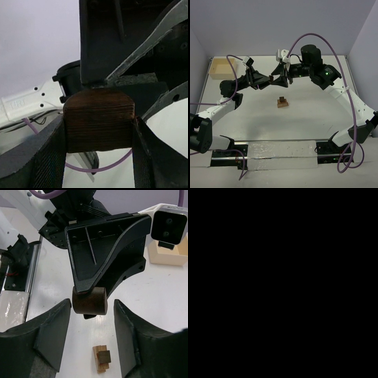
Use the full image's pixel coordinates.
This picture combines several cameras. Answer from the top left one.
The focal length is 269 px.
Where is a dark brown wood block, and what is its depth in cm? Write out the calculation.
Pixel: (99, 119)
Opposite edges: (64, 122), (134, 118)
Size in pixels = sqrt((134 - 64)^2 + (122 - 118)^2) = 70 px
True size ≈ 3.5 cm
Distance = focal length * true size / size in pixels = 269 * 3.5 / 70 = 13.4 cm
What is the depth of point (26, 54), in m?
0.789
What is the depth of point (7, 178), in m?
0.062
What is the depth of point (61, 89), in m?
0.537
